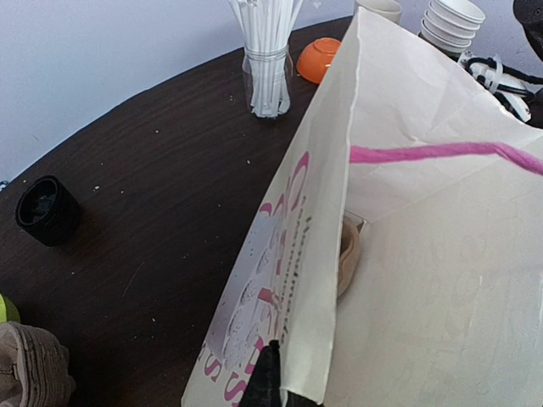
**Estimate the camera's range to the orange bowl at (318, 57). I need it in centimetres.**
About 46.3 centimetres

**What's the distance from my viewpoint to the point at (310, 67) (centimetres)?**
About 47.8 centimetres

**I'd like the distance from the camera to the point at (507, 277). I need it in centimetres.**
About 14.1 centimetres

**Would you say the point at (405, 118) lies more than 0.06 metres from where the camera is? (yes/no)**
Yes

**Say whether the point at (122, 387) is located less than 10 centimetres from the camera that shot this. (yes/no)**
No

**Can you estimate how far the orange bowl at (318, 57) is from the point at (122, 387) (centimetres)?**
About 59.3 centimetres

